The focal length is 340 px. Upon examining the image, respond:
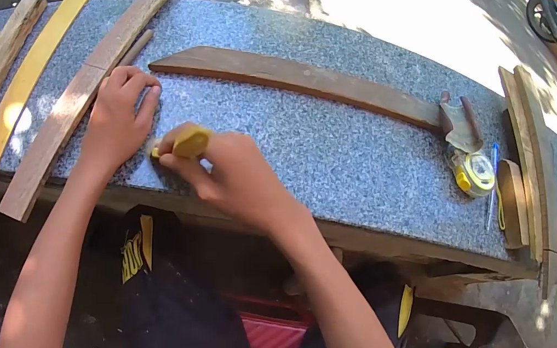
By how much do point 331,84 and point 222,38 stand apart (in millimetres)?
155

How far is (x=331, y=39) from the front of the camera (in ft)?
1.537

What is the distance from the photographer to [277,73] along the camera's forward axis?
403mm

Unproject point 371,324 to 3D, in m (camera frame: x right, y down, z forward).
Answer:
(0.084, 0.122, 0.258)

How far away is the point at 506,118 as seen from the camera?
0.522 m

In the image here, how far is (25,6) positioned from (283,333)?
0.655 metres

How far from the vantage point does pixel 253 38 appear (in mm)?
439

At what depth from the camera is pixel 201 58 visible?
15.41 inches

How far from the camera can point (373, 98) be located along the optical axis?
42.4 cm

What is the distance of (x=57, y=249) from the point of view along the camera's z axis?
0.731ft

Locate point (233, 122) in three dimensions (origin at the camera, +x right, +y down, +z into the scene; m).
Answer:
(-0.050, -0.060, 0.384)

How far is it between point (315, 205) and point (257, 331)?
0.229m

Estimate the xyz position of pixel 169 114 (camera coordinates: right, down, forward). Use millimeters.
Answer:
(-123, -72, 374)

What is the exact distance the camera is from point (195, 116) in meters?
0.377

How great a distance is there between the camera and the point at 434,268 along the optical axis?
39.16 inches

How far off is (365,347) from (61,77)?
46.6cm
